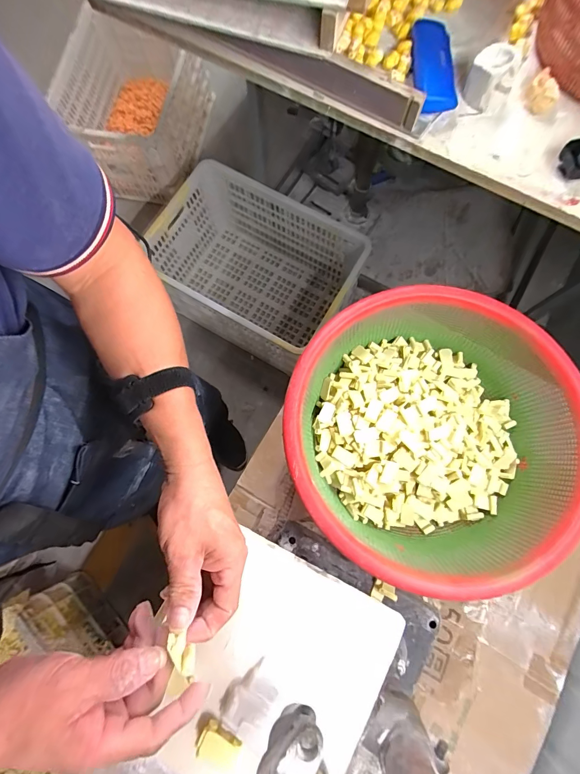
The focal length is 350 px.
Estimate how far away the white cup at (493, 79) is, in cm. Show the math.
Edges: (505, 42), (476, 112)
Real size ~ 10.5 cm
Size in pixels = sqrt((505 - 476)**2 + (112 - 42)**2) = 76 px
Distance from the camera = focal length * real size / size in pixels = 350 * 10.5 / 76 = 48.4 cm
